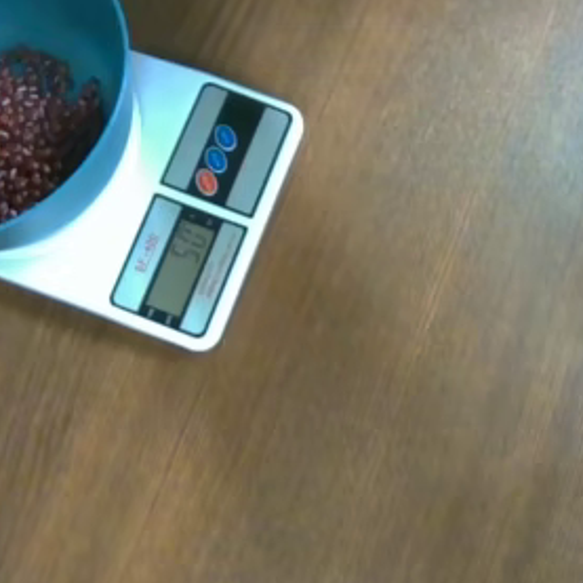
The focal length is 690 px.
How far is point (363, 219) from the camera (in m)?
0.39
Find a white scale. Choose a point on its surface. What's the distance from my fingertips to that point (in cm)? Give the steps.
Where the fingertips would meet: at (270, 580), depth ≈ 9.5 cm
White scale: at (146, 262), depth ≈ 37.5 cm
Ahead = object depth − fingertip depth = 37.5 − 9.5 = 28.0 cm
Right of the fingertips ≈ -7.1 cm
Down from the fingertips ≈ -7.5 cm
Distance = √(ahead² + right² + down²) = √(28.0² + (-7.1)² + (-7.5)²) = 29.8 cm
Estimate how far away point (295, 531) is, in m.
0.36
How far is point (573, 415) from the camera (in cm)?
36.3
